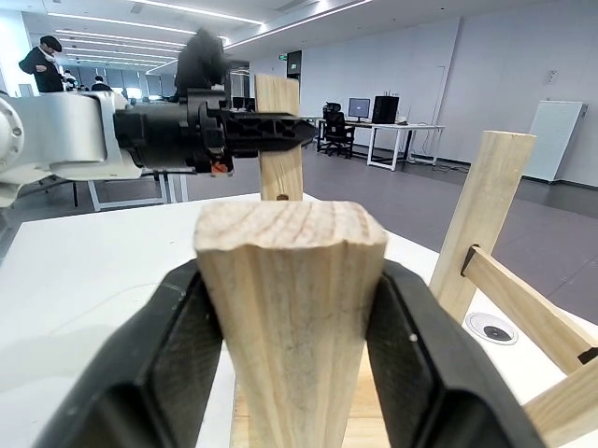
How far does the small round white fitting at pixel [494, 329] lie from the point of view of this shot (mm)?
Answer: Looks like 365 mm.
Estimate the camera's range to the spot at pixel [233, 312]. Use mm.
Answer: The camera is 72 mm from the spot at pixel [233, 312].
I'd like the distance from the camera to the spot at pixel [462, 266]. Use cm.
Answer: Estimated at 21.6 cm.
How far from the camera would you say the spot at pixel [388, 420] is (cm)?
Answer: About 7.1 cm from the camera.
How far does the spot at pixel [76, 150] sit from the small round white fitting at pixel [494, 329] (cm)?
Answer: Close to 47.7 cm.
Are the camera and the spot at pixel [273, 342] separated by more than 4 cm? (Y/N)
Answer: Y
